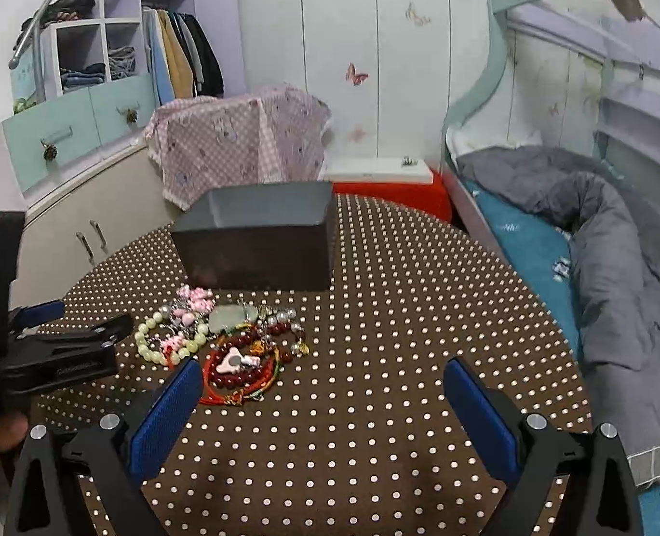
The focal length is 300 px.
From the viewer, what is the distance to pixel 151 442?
2.43 inches

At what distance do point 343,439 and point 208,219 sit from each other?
8.23 inches

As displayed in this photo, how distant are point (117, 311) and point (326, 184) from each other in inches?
10.15

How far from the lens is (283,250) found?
243 millimetres

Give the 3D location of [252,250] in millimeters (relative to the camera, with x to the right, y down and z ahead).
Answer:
(-65, -15, 245)

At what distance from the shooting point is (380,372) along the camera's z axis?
194 millimetres

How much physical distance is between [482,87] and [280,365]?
172.6 cm

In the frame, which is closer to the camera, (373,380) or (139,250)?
(373,380)

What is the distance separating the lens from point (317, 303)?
254 mm

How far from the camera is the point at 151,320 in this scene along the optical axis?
234 mm

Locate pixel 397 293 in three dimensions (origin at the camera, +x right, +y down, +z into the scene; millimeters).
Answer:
(59, 22, 257)

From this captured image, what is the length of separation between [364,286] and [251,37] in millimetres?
1682

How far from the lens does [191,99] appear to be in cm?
105.1

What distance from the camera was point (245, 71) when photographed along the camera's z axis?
1.36m

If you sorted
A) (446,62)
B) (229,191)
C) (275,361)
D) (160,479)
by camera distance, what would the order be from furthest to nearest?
(446,62)
(229,191)
(275,361)
(160,479)

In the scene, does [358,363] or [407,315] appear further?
[407,315]

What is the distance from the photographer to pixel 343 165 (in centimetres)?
153.2
